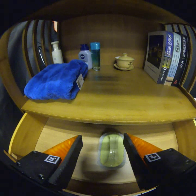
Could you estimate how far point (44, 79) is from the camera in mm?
220

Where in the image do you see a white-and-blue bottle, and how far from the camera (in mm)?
(85, 55), 333 mm

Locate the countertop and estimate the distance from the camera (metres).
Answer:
[116,106], 0.191 metres

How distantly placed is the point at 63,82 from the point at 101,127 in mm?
200

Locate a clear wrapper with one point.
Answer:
[112, 149]

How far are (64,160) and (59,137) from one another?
0.723 feet

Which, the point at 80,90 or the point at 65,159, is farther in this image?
the point at 80,90

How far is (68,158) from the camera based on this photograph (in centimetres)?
7.1

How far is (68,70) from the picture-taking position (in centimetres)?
23.0

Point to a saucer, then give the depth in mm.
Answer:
(124, 69), 349 mm

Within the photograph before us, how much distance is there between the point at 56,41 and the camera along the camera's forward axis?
26.6 cm

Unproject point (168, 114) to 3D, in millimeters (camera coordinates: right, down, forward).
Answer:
(160, 42, 154)

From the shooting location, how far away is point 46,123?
291 mm

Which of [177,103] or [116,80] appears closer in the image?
[177,103]

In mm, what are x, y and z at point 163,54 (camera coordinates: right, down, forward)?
(210, -168, 197)

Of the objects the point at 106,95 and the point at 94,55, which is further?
the point at 94,55

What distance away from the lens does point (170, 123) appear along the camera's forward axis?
0.25m

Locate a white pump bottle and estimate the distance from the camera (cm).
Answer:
(56, 53), 30.4 cm

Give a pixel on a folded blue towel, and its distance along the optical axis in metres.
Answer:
(56, 80), 0.195 metres

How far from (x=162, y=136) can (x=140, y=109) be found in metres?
0.18

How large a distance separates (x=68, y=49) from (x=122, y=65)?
296 mm

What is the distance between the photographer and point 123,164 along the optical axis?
0.17 meters

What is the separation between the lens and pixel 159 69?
0.24 meters
